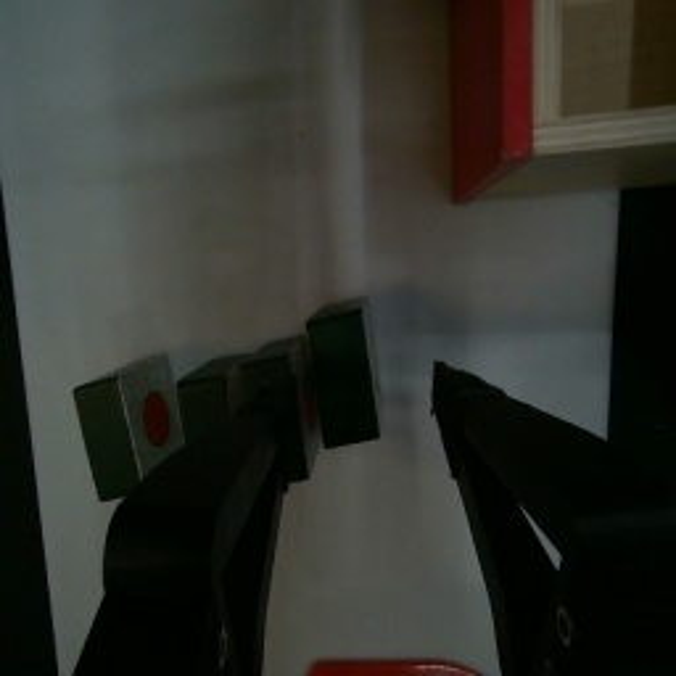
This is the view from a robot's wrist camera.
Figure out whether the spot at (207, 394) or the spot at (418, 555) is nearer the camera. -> The spot at (207, 394)
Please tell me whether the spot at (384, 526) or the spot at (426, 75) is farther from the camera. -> The spot at (384, 526)
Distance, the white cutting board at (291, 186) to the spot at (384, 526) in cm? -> ~12.7cm
